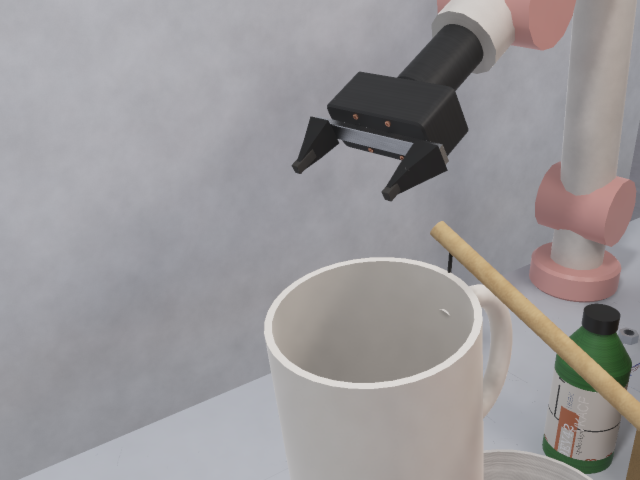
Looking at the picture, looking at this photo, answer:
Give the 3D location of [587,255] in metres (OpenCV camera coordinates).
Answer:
(0.327, 0.019, 1.000)

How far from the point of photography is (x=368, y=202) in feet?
3.664

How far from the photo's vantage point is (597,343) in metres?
0.689

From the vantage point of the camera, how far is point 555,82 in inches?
50.44

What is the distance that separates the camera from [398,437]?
0.292 m

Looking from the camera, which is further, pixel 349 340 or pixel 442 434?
pixel 349 340

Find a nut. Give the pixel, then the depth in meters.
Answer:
[628,336], 0.917 meters

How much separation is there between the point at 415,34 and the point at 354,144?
435mm

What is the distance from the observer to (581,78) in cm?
90.0

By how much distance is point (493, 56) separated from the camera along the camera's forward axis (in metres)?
0.677

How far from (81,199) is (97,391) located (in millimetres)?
239

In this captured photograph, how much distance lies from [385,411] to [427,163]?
1.101ft

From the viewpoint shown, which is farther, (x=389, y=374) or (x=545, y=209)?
(x=545, y=209)

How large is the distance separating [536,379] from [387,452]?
1.978 ft

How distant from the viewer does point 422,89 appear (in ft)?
2.051

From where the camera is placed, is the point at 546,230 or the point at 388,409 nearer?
the point at 388,409

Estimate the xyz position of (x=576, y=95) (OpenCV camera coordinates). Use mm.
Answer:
(287, -162, 914)

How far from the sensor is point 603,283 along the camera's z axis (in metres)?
0.995
